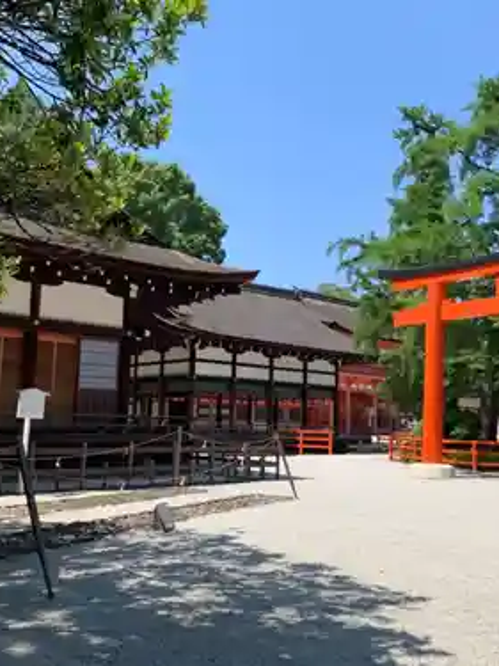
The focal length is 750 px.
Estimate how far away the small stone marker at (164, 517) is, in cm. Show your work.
Opposite edges: (159, 502), (167, 532)
Real size across the line of sight ≈ 37.1 cm
Apparent size = √((167 − 159)² + (532 − 502)²) = 31 px
Depth = focal length × real size ÷ apparent size = 750 × 37.1 ÷ 31 = 897.6 cm
